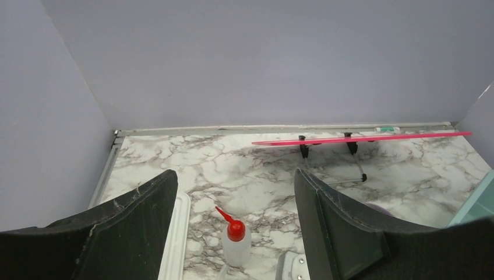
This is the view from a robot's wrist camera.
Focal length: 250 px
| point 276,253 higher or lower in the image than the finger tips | lower |
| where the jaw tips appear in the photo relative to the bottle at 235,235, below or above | above |
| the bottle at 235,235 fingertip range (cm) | 34 |
